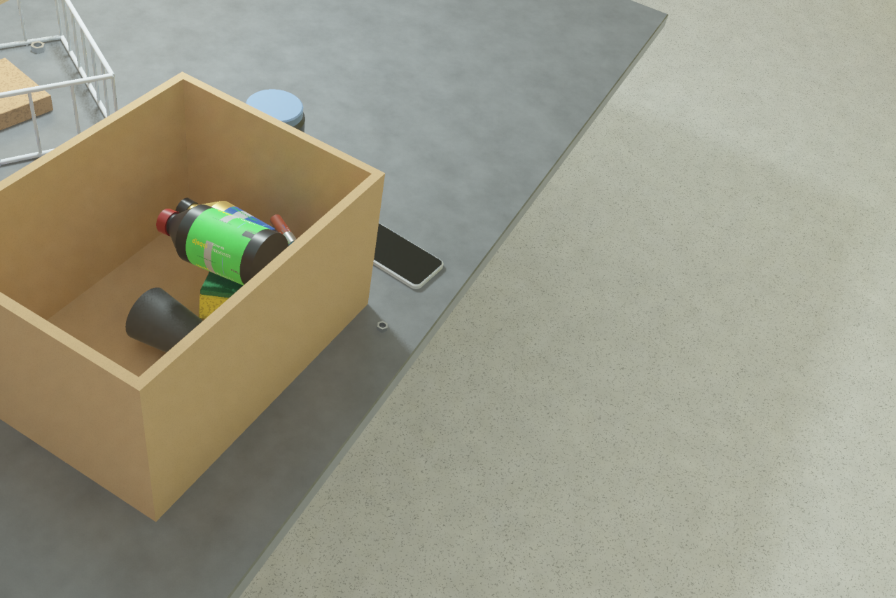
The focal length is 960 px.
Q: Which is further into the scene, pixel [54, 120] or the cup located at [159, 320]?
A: Pixel [54, 120] lies farther out.
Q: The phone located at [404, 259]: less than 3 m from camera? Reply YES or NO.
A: YES
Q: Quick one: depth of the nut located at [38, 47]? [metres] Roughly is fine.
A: Around 1.5 m.
